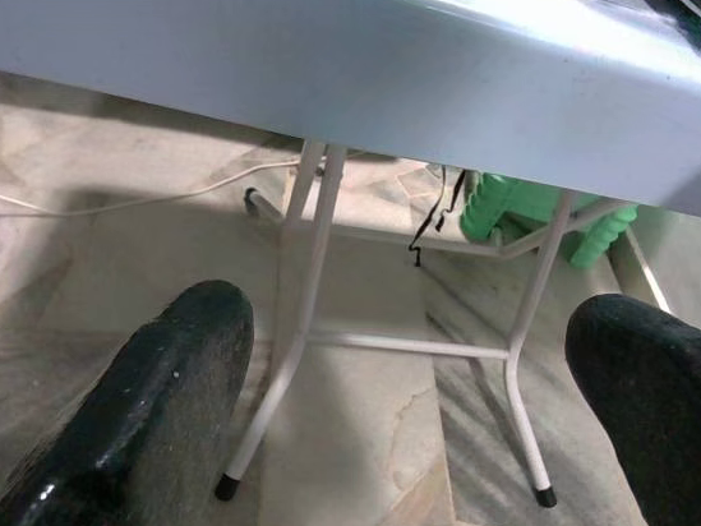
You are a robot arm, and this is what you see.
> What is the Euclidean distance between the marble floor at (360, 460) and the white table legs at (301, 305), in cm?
27.8 centimeters
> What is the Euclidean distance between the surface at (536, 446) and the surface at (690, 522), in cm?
94.2 centimeters
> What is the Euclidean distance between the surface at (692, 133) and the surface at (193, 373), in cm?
15.0 centimeters
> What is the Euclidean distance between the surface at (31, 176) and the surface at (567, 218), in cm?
99.8 centimeters
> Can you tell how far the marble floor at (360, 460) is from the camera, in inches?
32.7 inches
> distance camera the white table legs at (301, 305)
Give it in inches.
30.1 inches
